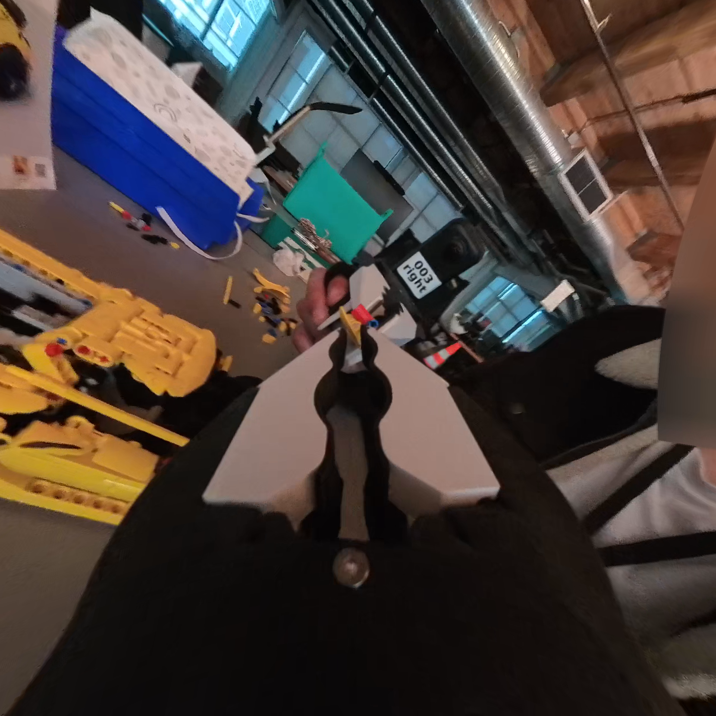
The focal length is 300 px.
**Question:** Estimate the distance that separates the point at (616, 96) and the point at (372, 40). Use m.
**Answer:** 3.46 metres

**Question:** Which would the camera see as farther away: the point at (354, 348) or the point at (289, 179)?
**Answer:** The point at (289, 179)

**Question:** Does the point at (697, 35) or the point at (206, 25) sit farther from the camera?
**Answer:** The point at (206, 25)

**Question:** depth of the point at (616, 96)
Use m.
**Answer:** 3.00 metres

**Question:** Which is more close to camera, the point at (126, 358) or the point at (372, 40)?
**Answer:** The point at (126, 358)

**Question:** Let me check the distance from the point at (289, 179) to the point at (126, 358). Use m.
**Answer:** 3.30 metres

